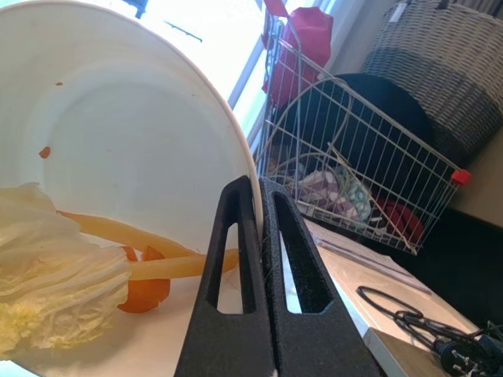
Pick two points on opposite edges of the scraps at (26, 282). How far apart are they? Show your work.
True size ≈ 6.0 cm
Endpoints: (8, 189), (40, 348)
Size in pixels = √((40 - 8)² + (348 - 189)²) = 162 px
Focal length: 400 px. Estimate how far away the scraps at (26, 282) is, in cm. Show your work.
Distance = focal length · true size / size in pixels = 400 · 6.0 / 162 = 14.8 cm
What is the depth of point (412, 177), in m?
0.947
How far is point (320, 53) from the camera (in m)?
0.922
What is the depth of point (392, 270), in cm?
85.4
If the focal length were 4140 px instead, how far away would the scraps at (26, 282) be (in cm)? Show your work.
Distance = focal length · true size / size in pixels = 4140 · 6.0 / 162 = 153.3 cm
